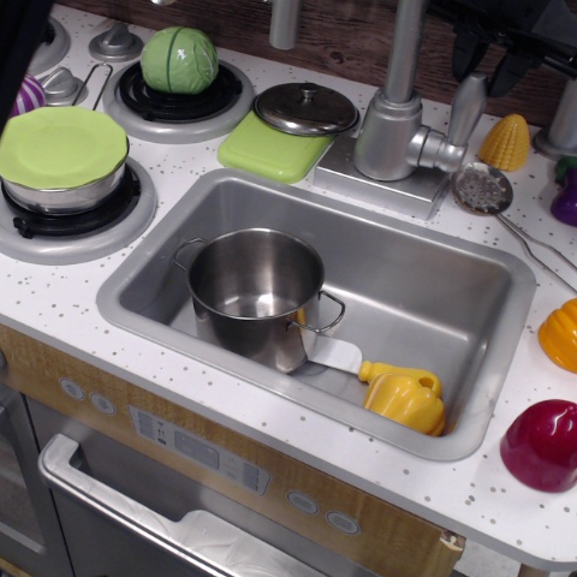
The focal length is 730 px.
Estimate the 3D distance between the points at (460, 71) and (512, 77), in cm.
3.6
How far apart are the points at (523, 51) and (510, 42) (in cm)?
1.4
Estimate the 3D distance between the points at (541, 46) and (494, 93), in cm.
4.9
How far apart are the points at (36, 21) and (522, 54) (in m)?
0.376
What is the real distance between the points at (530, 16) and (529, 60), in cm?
3.2
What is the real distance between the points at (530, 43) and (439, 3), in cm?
6.2
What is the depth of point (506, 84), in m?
0.473
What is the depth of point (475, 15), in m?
0.451
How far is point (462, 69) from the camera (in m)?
0.485
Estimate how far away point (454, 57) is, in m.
0.479
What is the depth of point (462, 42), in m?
0.464
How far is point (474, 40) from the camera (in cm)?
45.6
